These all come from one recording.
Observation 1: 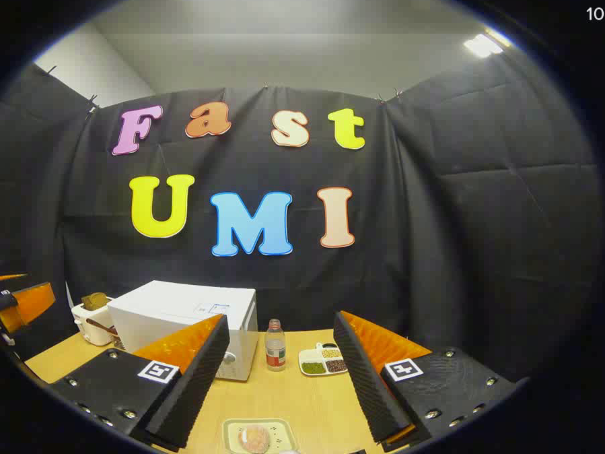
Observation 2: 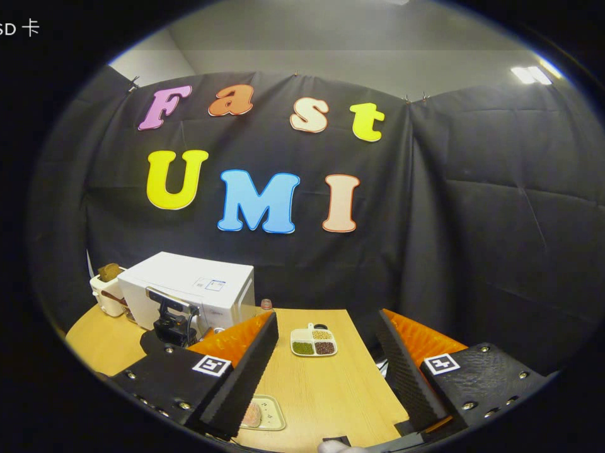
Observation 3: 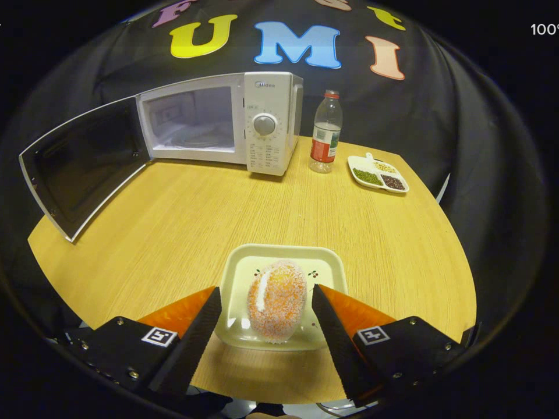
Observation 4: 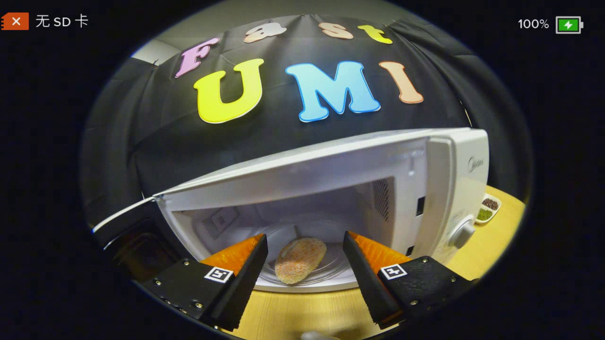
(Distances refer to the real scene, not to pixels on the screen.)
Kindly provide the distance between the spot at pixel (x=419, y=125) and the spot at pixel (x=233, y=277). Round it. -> From the spot at pixel (x=419, y=125) to the spot at pixel (x=233, y=277) it is 31 in.
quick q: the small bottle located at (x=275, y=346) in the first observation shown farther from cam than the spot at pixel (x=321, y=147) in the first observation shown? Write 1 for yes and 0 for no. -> 0
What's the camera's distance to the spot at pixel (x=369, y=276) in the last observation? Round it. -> Seen from the camera, the spot at pixel (x=369, y=276) in the last observation lies at a depth of 3 in.
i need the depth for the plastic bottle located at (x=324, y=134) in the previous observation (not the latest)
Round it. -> The distance from the camera to the plastic bottle located at (x=324, y=134) in the previous observation (not the latest) comes out to 14 in.
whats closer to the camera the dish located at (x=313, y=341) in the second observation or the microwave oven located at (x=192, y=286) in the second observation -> Depth-wise, of the dish located at (x=313, y=341) in the second observation and the microwave oven located at (x=192, y=286) in the second observation, the nearer is the microwave oven.
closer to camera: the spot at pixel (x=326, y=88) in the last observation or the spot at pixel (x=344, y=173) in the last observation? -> Checking the spot at pixel (x=326, y=88) in the last observation against the spot at pixel (x=344, y=173) in the last observation, the one with less depth is the spot at pixel (x=344, y=173) in the last observation.
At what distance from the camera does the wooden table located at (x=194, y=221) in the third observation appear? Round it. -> The wooden table located at (x=194, y=221) in the third observation sits 11 in from the camera.
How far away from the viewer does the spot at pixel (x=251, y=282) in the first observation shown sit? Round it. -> Seen from the camera, the spot at pixel (x=251, y=282) in the first observation shown lies at a depth of 34 in.
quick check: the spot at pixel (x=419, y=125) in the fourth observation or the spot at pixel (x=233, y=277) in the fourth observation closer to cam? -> Checking the spot at pixel (x=419, y=125) in the fourth observation against the spot at pixel (x=233, y=277) in the fourth observation, the one with less depth is the spot at pixel (x=233, y=277) in the fourth observation.
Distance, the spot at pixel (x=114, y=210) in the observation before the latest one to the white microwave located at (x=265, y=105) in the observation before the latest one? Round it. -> The straight-line distance between the spot at pixel (x=114, y=210) in the observation before the latest one and the white microwave located at (x=265, y=105) in the observation before the latest one is 16 in.
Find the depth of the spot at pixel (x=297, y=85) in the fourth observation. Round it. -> The photo places the spot at pixel (x=297, y=85) in the fourth observation at a depth of 19 in.
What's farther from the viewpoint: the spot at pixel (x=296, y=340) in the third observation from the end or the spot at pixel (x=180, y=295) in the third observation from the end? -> Seen from the camera, of the spot at pixel (x=296, y=340) in the third observation from the end and the spot at pixel (x=180, y=295) in the third observation from the end the further one is the spot at pixel (x=296, y=340) in the third observation from the end.
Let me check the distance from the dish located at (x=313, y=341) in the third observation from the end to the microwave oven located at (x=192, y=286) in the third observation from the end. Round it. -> The direct distance between the dish located at (x=313, y=341) in the third observation from the end and the microwave oven located at (x=192, y=286) in the third observation from the end works out to 17 in.
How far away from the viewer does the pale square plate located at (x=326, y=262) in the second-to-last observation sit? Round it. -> The pale square plate located at (x=326, y=262) in the second-to-last observation has a depth from the camera of 10 in.
